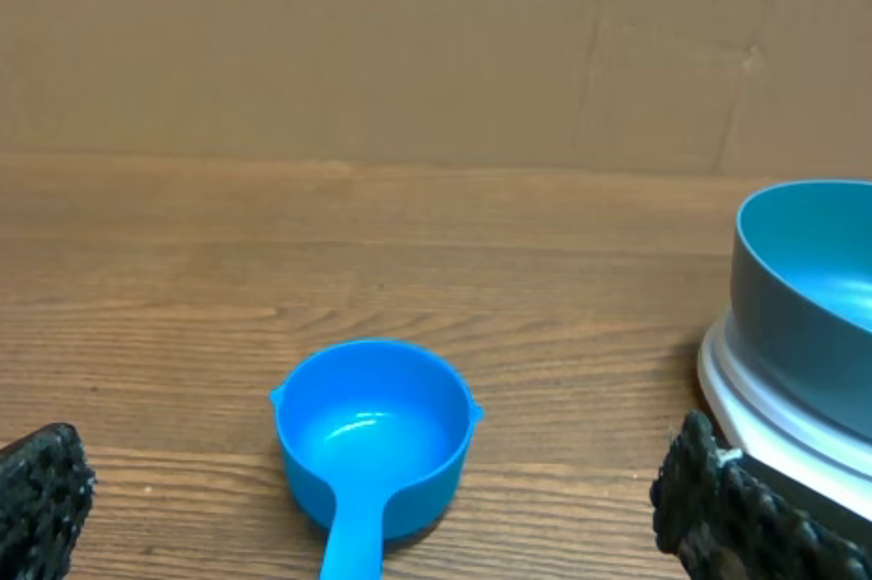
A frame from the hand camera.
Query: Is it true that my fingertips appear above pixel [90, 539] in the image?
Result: Yes.
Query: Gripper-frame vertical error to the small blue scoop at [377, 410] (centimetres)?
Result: Down by 13.8 centimeters.
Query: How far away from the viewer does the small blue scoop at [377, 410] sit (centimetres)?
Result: 30.6 centimeters.
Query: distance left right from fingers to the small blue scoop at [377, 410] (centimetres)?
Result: Left by 0.4 centimeters.
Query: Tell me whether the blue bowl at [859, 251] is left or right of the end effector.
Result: Right.
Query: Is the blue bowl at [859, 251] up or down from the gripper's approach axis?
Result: Down.
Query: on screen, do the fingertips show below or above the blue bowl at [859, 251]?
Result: Below.
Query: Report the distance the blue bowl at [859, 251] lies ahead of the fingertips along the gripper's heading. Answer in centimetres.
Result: 24.0 centimeters.
